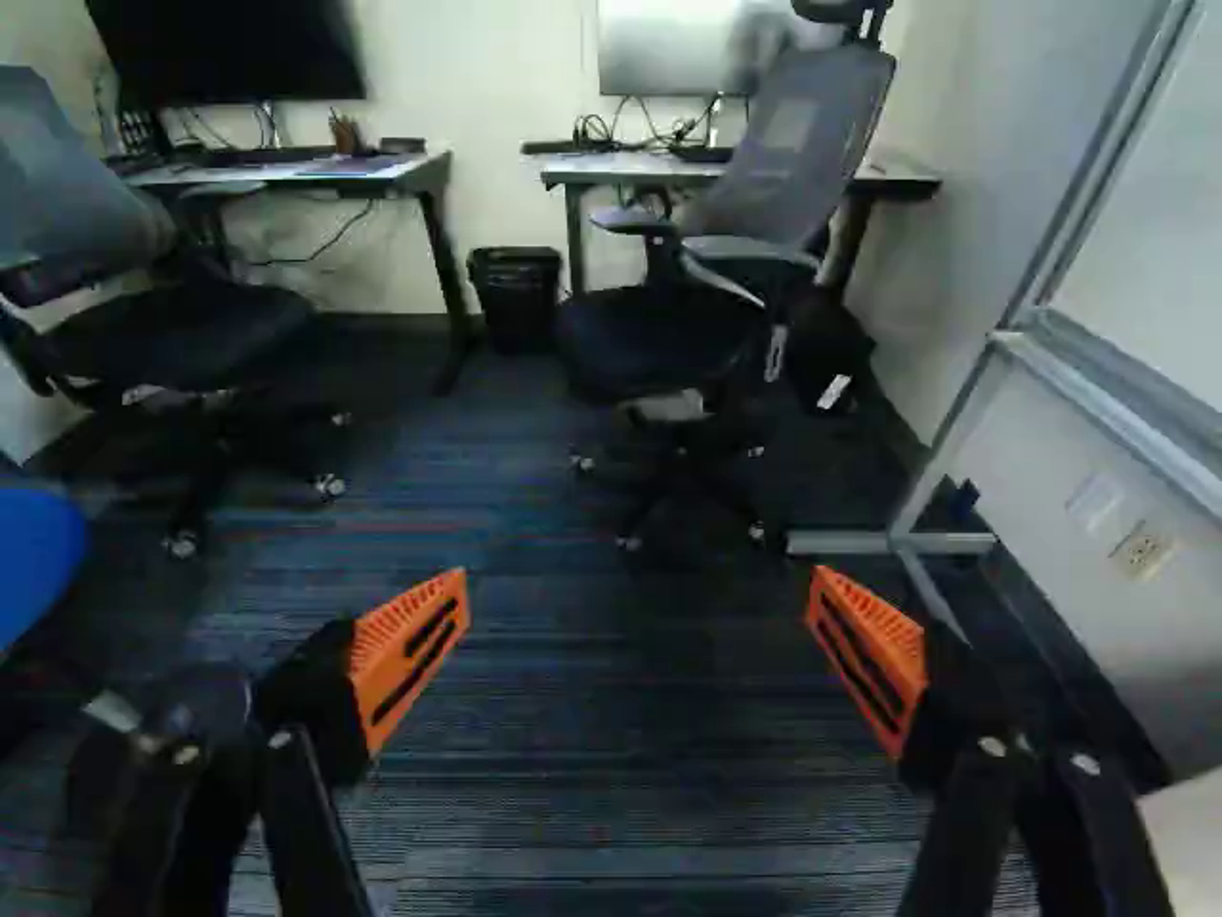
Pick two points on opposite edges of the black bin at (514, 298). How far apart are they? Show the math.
True span ≈ 43.1 cm
Edges: (514, 247), (514, 352)
Span in the image = 352 - 247 = 105 px
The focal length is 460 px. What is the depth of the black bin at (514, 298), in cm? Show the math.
Distance = focal length * true span / span in the image = 460 * 43.1 / 105 = 188.8 cm
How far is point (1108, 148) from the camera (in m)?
0.609
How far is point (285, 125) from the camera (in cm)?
168.1
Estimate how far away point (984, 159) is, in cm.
125.2
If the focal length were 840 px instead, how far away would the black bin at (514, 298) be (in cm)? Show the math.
Distance = focal length * true span / span in the image = 840 * 43.1 / 105 = 344.8 cm
